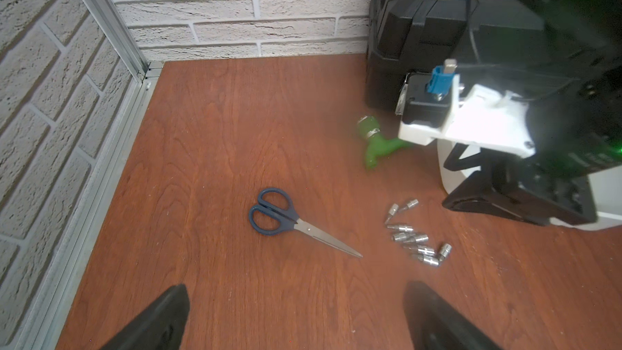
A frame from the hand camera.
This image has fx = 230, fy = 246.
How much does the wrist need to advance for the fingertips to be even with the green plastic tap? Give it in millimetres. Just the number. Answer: 286
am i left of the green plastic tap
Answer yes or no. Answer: yes
